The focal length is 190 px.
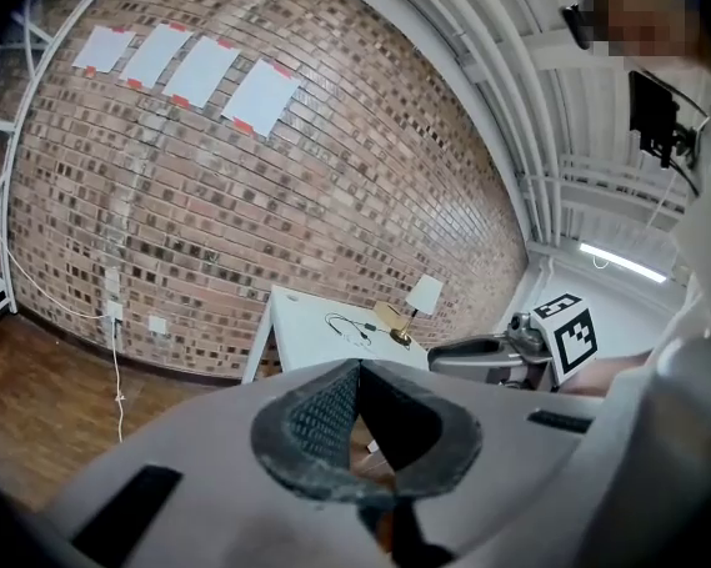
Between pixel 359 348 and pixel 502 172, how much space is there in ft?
7.016

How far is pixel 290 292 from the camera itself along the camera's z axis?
2.975ft

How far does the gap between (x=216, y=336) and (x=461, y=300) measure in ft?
7.093

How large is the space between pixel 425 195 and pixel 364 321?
34.55 inches

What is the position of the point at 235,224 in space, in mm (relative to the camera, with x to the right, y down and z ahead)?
(-507, -247, 693)

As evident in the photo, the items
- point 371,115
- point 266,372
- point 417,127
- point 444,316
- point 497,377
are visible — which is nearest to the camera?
point 497,377

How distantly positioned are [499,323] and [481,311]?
1.414m

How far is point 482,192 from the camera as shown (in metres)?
1.384

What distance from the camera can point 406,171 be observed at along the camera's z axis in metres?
0.960

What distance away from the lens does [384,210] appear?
1004 mm

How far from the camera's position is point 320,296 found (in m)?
1.045

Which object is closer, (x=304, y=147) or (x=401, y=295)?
(x=304, y=147)

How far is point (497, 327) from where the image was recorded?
10.572 feet

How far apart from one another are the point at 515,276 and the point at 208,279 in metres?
4.046

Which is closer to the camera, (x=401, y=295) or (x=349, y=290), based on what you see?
(x=349, y=290)

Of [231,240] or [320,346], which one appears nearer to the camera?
[320,346]

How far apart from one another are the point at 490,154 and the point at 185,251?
7.489ft

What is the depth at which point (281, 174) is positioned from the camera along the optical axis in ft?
2.273

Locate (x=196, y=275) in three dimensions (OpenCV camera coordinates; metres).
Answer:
(-0.702, -0.028, 0.692)

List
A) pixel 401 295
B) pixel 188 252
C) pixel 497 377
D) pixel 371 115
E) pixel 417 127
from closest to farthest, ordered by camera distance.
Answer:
pixel 497 377 → pixel 188 252 → pixel 371 115 → pixel 417 127 → pixel 401 295

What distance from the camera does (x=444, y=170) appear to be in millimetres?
1081

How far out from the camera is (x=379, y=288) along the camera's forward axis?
1236 millimetres

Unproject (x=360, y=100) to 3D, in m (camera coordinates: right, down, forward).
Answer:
(0.023, -0.883, 0.672)
